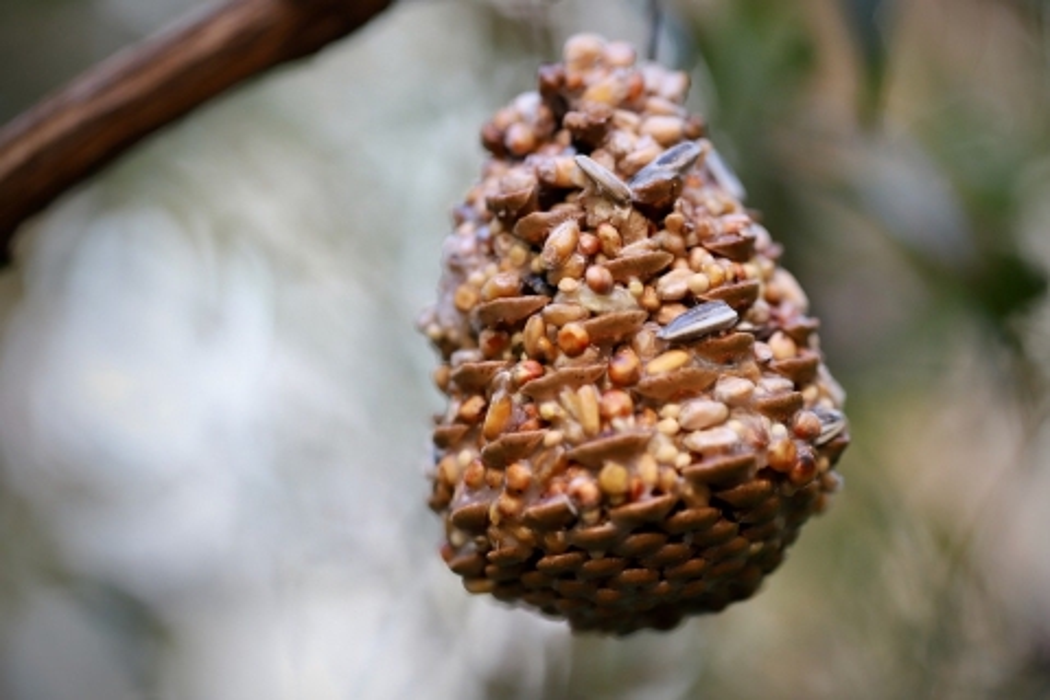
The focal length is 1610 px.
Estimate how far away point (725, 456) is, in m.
0.23
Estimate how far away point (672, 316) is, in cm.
24.5
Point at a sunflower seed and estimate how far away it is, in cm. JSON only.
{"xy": [701, 322], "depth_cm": 24.1}
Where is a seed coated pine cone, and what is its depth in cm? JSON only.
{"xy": [622, 364], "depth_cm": 24.0}
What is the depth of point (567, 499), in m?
0.23
